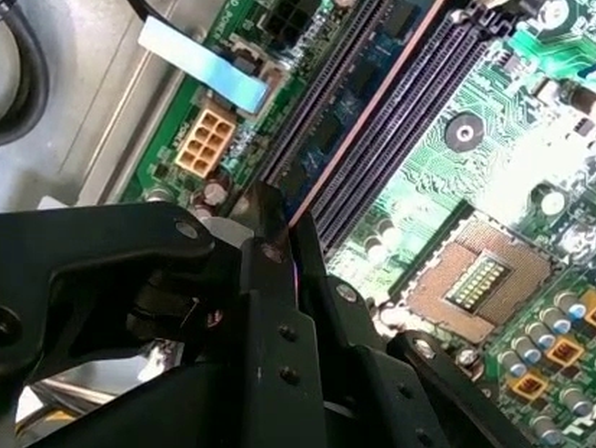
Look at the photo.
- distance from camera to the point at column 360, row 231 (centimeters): 18.8
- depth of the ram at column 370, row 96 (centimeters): 15.7
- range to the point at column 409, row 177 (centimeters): 18.1
